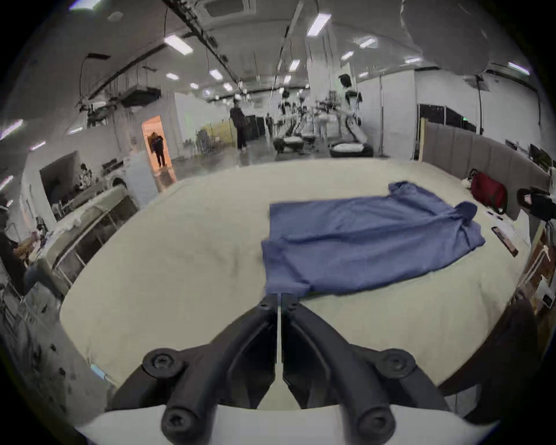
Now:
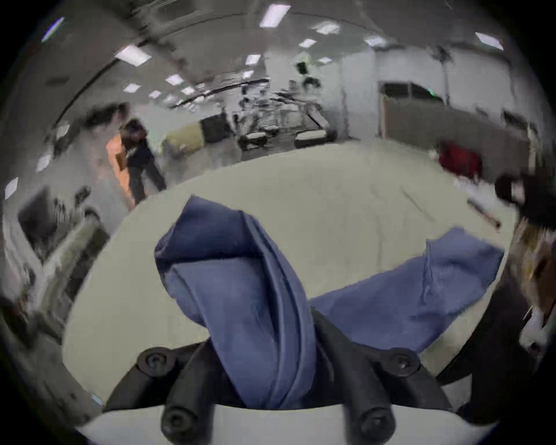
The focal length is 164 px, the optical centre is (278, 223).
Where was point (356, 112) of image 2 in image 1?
[393, 131]
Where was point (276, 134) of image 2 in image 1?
[312, 142]
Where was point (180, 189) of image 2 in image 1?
[226, 175]
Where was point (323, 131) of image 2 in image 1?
[360, 146]
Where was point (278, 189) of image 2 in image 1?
[335, 188]
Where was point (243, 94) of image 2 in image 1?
[284, 98]
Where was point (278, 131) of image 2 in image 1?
[314, 139]
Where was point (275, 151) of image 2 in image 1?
[310, 157]
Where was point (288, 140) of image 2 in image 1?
[323, 150]
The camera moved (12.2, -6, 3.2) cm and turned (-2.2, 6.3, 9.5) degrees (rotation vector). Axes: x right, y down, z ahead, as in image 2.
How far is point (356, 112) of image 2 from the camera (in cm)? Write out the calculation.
Match in image 1: (393, 131)
Lens distortion: too large to triangulate
Depth by eye: about 240.5 cm
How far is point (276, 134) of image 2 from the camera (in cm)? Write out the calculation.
Match in image 1: (312, 142)
Lens distortion: too large to triangulate
Depth by eye: about 435.0 cm
